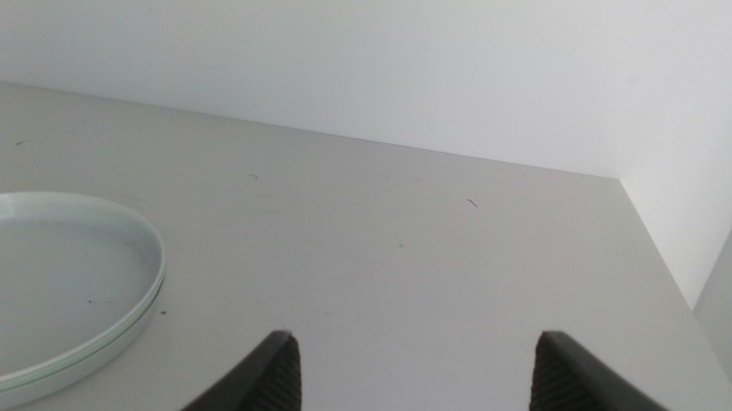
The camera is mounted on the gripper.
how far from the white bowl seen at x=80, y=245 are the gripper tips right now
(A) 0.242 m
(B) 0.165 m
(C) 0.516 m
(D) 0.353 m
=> (D) 0.353 m
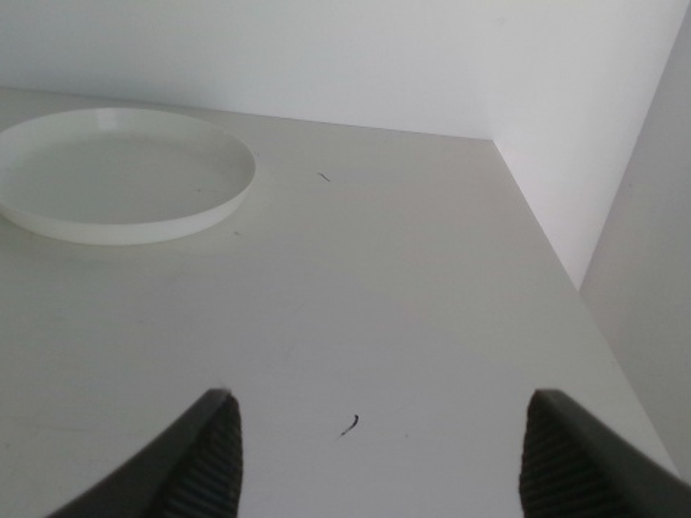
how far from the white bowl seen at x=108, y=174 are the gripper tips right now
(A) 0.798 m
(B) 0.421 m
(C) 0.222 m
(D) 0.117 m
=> (B) 0.421 m
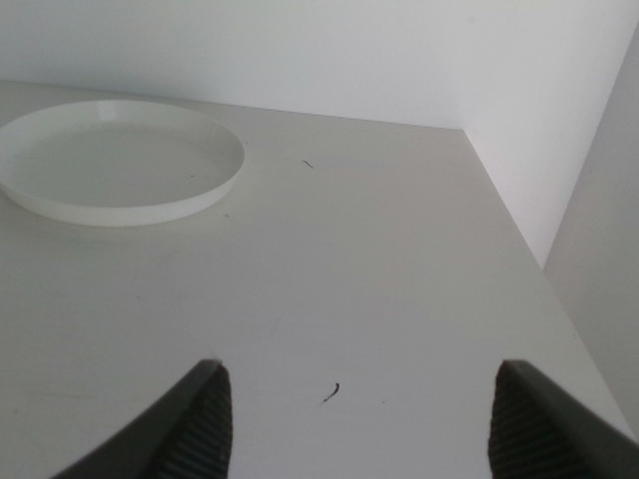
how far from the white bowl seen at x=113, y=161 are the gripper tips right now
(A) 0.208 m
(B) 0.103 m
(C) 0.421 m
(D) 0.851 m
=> (C) 0.421 m
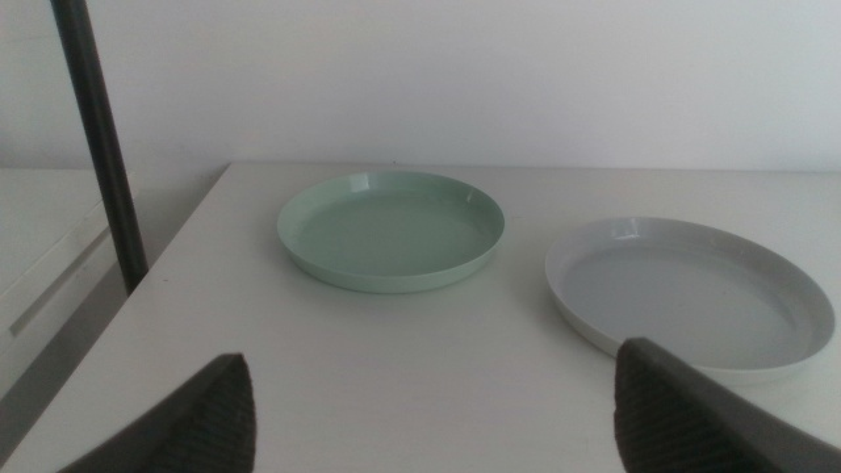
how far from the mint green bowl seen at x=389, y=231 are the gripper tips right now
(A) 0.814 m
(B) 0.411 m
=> (B) 0.411 m
